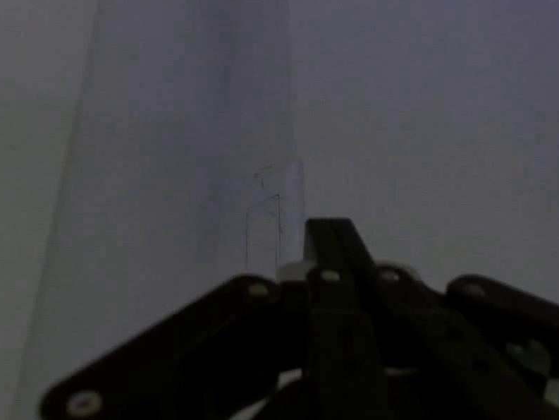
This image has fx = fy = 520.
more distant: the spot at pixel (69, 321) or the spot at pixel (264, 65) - The spot at pixel (264, 65)
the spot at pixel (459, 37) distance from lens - 31.6 cm
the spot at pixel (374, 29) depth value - 36.8 cm
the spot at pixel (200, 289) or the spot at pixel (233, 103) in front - The spot at pixel (200, 289)
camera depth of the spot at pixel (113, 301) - 33.3 cm
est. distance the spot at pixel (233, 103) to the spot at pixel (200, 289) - 17.3 cm
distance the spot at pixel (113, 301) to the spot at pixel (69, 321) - 3.3 cm
